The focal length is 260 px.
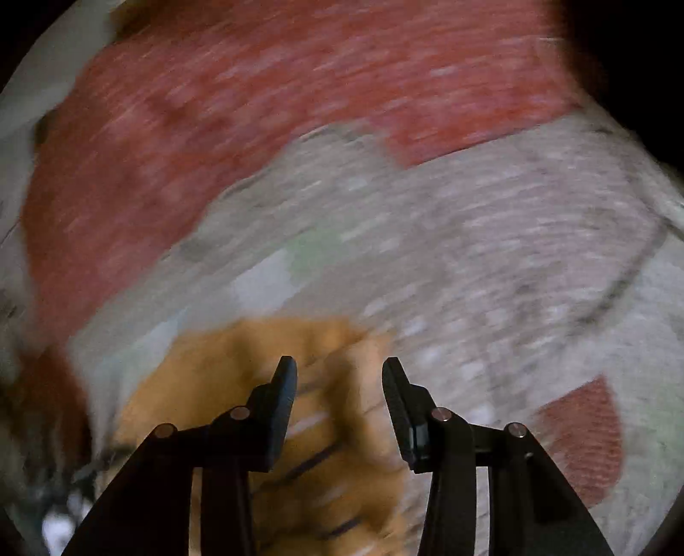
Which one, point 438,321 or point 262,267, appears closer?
point 438,321

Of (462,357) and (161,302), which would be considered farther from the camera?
(161,302)

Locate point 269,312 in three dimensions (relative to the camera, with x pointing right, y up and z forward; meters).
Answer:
(-0.083, -0.024, 0.318)

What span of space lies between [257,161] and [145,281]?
0.943 ft

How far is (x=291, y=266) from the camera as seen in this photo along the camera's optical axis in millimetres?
326

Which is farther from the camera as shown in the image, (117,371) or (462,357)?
(117,371)

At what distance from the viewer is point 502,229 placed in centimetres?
22.1

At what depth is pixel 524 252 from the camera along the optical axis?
7.88 inches

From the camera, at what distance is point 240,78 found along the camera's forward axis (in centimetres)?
23.2

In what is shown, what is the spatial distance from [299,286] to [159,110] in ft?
1.066

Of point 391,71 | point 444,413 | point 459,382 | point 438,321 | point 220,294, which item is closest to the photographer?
point 444,413

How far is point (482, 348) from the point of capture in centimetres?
16.6

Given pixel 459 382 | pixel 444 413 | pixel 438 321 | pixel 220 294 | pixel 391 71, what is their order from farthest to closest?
pixel 220 294
pixel 391 71
pixel 438 321
pixel 459 382
pixel 444 413

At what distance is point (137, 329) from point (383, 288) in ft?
1.516

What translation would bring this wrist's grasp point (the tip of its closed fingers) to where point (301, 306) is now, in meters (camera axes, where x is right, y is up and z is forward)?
(-0.041, 0.021, 0.163)

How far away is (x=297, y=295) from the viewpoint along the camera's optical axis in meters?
0.305

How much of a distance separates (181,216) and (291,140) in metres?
0.190

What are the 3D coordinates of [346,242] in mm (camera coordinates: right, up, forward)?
(10, 57, 291)

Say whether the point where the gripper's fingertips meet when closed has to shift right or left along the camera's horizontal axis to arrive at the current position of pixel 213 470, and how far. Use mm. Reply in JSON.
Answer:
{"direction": "left", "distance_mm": 32}

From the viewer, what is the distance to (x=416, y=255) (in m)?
0.240

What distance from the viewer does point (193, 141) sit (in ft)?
0.870

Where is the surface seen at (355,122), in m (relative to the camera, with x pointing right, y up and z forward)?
(0.022, 0.207, 0.269)

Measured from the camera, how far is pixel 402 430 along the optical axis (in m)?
0.076

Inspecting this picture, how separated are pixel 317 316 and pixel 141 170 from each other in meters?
0.327

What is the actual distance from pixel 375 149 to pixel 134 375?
1.895 ft

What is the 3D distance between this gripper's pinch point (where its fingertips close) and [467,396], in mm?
95

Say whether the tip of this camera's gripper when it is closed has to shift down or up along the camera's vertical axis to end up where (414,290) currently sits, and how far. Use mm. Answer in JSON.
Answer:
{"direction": "up", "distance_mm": 39}
